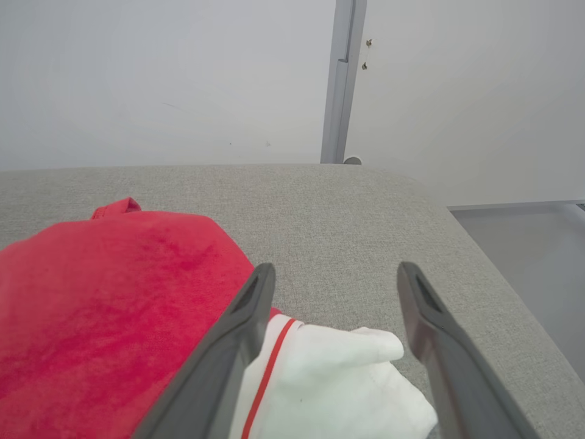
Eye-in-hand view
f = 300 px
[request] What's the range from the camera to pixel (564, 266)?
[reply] 28.3 inches
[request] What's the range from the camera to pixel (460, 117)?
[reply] 22.9 inches
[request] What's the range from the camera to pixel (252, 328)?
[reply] 3.2 inches
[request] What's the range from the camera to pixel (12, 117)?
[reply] 17.3 inches
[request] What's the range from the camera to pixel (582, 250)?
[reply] 29.9 inches
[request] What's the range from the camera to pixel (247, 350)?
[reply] 3.1 inches
